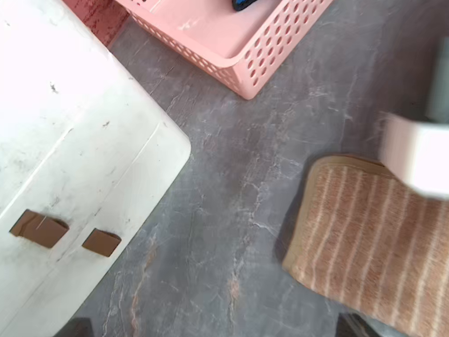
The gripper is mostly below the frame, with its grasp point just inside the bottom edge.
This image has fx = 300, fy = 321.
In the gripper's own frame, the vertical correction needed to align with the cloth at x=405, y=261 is 96 mm down.
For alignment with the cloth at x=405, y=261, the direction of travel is right.
